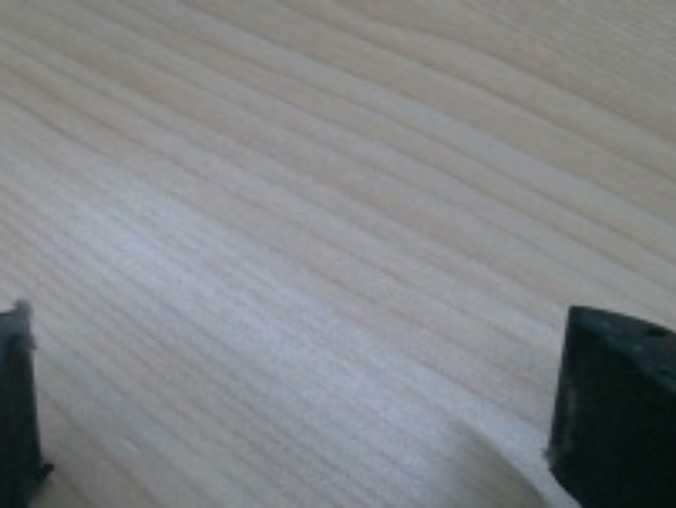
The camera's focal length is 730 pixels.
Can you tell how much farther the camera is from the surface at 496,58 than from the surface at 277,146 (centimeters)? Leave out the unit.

3.3

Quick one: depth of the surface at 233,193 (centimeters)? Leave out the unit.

14.5

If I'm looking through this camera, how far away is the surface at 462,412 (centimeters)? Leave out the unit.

13.0

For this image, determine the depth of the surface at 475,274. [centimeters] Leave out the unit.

14.7

